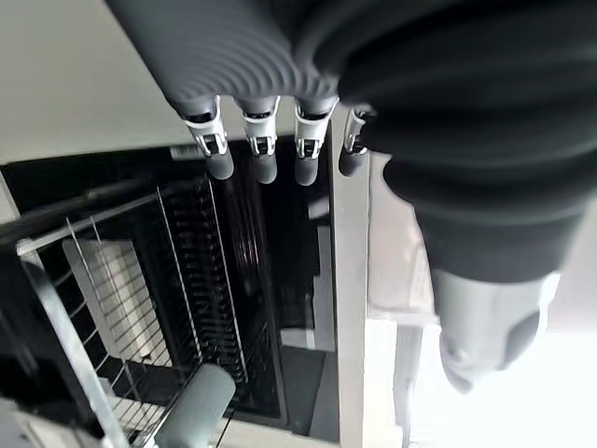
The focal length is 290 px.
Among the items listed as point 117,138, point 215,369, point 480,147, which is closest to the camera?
point 480,147

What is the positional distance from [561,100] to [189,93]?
7.7 centimetres

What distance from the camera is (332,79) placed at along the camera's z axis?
62 millimetres

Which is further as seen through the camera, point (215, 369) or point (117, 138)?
point (215, 369)

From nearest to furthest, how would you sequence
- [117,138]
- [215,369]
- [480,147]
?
1. [480,147]
2. [117,138]
3. [215,369]

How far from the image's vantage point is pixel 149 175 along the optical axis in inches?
15.99

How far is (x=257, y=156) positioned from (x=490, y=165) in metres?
0.123

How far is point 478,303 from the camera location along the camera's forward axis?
71 millimetres

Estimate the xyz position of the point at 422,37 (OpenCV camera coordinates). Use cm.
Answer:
(1.7, -3.0, 4.3)

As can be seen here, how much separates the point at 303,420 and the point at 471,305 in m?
0.548

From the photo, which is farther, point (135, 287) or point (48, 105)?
point (135, 287)

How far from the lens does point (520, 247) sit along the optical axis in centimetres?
5.7

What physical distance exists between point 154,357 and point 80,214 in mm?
371

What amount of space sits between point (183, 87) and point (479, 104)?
6.6 cm

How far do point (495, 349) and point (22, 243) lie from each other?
328mm

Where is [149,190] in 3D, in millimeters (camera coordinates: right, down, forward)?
(-208, -68, 388)

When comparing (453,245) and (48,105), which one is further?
(48,105)

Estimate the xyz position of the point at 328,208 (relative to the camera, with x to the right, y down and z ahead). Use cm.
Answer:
(2.6, -3.8, 33.0)

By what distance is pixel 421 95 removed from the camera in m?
0.049

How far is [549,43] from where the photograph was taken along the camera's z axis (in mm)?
36

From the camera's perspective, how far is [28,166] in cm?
44.3

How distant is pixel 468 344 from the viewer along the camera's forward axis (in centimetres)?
7.7

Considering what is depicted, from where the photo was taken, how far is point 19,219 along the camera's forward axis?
26.2cm
